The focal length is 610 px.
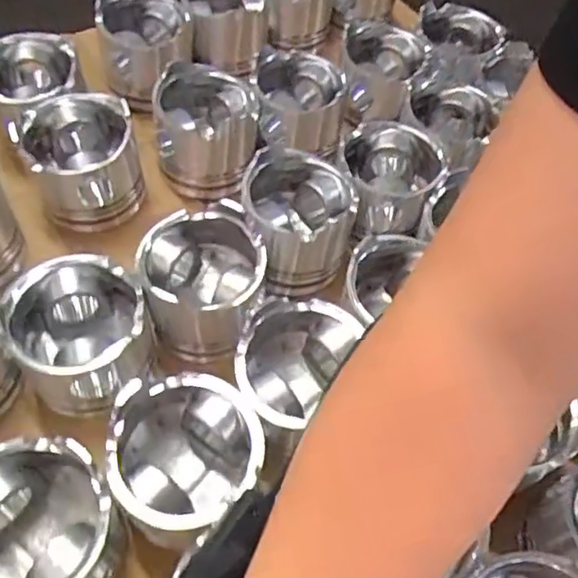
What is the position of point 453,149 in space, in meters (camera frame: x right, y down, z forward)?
(0.147, -0.124, 0.548)

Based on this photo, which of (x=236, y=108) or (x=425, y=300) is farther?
(x=236, y=108)

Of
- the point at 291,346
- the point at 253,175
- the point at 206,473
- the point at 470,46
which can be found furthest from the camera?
the point at 470,46

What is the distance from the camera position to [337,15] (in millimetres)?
733

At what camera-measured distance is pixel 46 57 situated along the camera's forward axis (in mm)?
575

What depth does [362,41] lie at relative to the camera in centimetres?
64.7

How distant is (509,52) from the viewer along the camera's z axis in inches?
24.44

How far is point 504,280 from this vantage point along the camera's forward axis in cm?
21.3

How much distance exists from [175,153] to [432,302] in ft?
1.247

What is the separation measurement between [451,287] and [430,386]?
37 mm

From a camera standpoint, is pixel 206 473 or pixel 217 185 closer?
pixel 206 473

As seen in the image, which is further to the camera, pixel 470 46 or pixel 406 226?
pixel 470 46

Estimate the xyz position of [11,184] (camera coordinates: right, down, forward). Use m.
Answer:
(-0.259, -0.097, 0.571)

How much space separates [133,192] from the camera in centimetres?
55.2

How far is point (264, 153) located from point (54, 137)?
0.193 meters

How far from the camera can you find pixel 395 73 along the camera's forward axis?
66.5 centimetres

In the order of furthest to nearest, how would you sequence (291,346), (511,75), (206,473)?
1. (511,75)
2. (291,346)
3. (206,473)

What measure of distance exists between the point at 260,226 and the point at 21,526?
10.31 inches

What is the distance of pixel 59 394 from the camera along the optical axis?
440 mm

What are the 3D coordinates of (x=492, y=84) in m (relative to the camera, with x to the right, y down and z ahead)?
(0.205, -0.205, 0.616)

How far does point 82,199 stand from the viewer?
0.511 m

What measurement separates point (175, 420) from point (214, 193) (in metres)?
0.237

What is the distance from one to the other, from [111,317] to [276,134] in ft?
0.781
